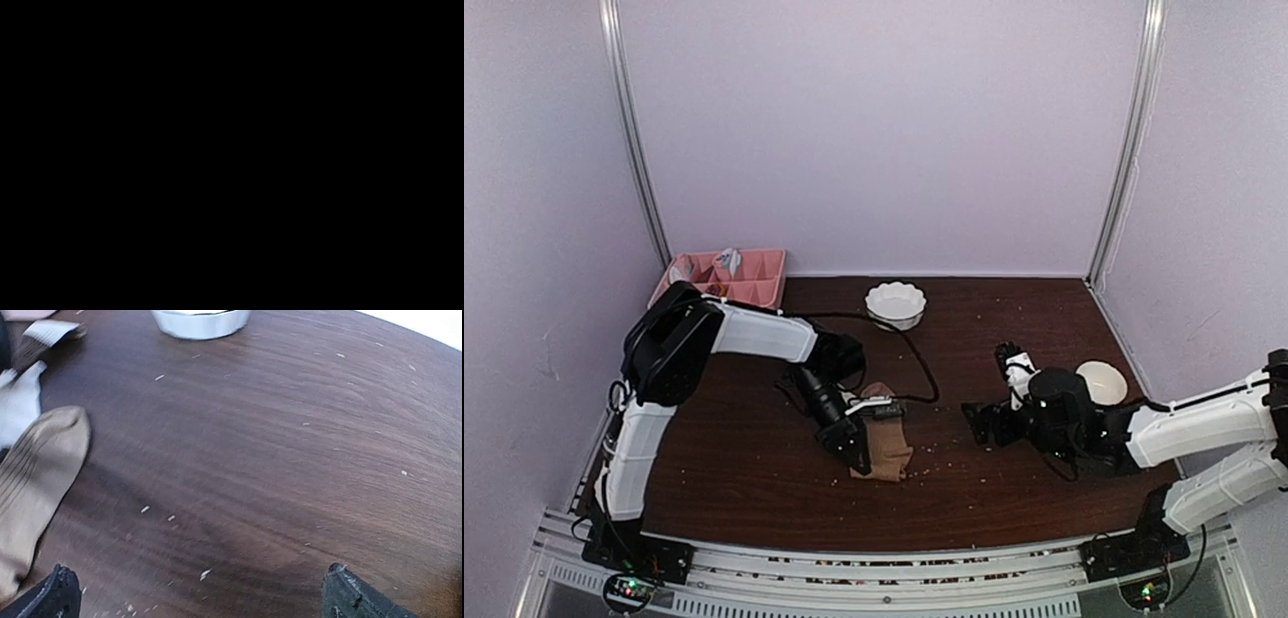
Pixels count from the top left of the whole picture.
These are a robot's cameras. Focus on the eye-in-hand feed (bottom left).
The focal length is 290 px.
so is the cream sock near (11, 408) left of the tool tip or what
Yep
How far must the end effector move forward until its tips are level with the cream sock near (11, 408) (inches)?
8.3 inches
